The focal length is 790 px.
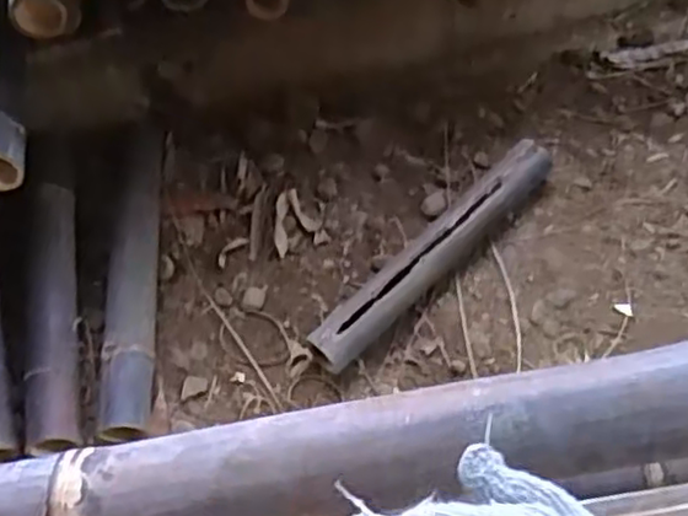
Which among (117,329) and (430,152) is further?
(430,152)

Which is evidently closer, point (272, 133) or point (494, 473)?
point (494, 473)

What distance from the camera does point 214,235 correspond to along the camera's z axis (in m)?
1.16

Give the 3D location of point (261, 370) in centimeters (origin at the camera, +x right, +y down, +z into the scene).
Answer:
(-10.9, 14.9, 105.4)

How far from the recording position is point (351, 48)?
123.7cm

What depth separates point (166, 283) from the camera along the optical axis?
1.12 meters

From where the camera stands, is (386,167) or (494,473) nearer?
(494,473)

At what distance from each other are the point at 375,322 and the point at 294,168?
0.31m

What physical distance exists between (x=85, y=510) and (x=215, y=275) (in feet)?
2.21

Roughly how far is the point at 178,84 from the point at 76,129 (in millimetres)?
167

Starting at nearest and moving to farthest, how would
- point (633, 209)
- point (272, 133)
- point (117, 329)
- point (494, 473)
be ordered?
point (494, 473) → point (117, 329) → point (633, 209) → point (272, 133)

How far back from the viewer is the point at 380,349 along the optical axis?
1061mm

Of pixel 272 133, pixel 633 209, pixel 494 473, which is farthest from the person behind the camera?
pixel 272 133

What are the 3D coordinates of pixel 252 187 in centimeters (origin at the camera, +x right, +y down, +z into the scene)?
(-13.7, -10.6, 119.5)

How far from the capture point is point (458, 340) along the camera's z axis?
105.2cm

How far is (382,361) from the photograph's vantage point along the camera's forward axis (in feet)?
3.45

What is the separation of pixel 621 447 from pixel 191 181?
0.87 metres

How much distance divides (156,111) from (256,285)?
1.119 ft

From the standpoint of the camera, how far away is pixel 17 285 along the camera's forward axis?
3.492ft

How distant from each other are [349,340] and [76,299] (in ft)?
1.21

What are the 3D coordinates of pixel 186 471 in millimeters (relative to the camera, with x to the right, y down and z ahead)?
(-92, 125, 468)

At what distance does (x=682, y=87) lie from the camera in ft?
4.02

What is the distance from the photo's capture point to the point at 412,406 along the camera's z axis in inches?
19.03
